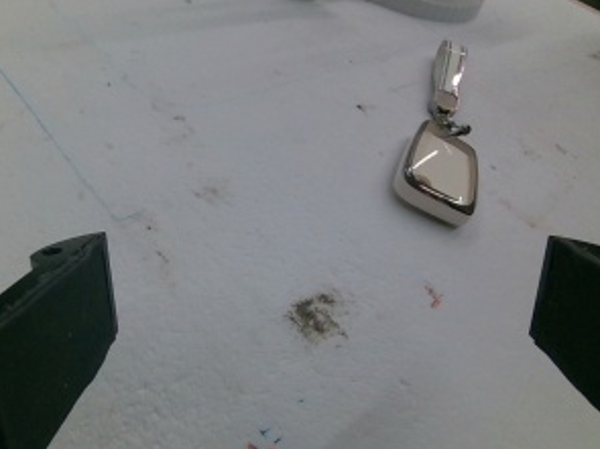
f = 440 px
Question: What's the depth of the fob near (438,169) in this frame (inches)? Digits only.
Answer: 9.1

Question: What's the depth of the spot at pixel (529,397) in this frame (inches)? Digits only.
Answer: 6.8

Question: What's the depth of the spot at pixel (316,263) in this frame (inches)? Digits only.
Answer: 7.4

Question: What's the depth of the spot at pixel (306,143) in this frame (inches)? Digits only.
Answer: 9.5

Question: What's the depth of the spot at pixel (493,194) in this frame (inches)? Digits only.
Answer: 10.0

